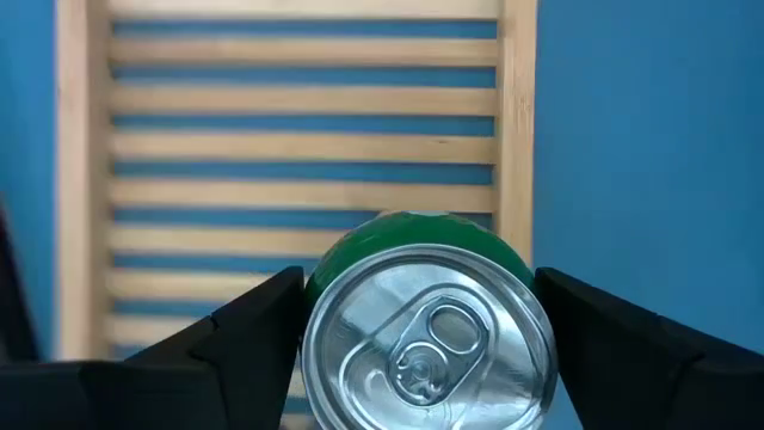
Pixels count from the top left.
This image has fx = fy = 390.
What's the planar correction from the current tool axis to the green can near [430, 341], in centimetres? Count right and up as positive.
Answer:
(+0.0, -0.2)
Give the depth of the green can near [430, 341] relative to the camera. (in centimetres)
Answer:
9.0
